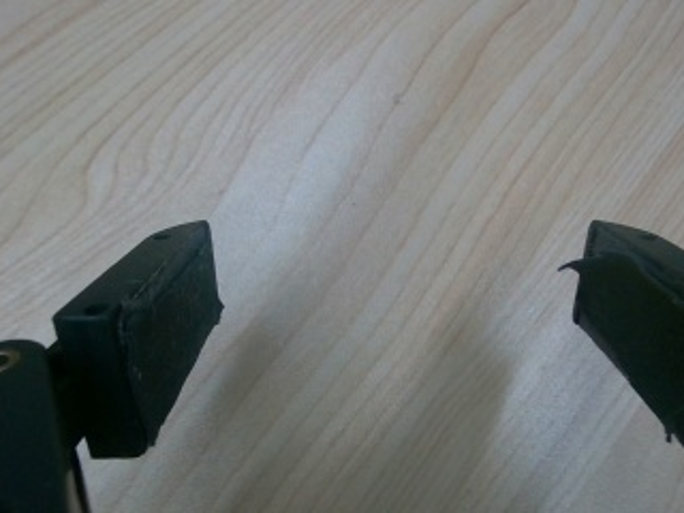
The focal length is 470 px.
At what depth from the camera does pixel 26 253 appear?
12.3 cm

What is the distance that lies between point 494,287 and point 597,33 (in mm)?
112

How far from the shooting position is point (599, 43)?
162 millimetres

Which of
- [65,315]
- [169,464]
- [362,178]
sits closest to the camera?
[65,315]

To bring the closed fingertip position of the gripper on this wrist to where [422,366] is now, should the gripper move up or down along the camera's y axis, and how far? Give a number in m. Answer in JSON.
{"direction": "down", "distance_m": 0.025}

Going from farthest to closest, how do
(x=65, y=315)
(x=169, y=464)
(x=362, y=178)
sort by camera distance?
(x=362, y=178) → (x=169, y=464) → (x=65, y=315)

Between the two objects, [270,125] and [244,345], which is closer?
[244,345]

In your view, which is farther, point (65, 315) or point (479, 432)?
point (479, 432)

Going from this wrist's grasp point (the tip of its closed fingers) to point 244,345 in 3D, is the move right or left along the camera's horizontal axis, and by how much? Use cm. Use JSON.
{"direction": "left", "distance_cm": 3.9}

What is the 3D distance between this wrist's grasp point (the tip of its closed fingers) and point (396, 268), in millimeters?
14

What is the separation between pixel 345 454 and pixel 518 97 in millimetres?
121

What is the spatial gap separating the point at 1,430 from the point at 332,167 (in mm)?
100

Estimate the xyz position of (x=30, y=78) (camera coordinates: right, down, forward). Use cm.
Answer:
(-9.4, -5.4, 14.5)

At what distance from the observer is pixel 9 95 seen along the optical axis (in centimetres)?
14.2

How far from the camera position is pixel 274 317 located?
11.8 centimetres

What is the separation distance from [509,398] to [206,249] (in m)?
0.080

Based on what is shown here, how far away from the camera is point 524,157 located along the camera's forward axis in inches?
5.52

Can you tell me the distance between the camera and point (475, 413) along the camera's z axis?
111 mm

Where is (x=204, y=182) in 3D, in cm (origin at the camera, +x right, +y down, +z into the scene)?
(-3.9, -2.1, 13.3)

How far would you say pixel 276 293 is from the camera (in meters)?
0.121

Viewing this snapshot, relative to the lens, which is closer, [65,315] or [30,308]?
[65,315]

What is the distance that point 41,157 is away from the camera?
0.439ft

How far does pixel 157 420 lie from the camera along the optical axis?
0.250ft

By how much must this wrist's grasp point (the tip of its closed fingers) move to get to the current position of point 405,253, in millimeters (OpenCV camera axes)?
(2, -3, 15)

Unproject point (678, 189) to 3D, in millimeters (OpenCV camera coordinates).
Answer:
(105, -21, 138)

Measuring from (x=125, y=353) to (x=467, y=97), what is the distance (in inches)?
4.96

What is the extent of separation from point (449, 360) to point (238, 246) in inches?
2.46
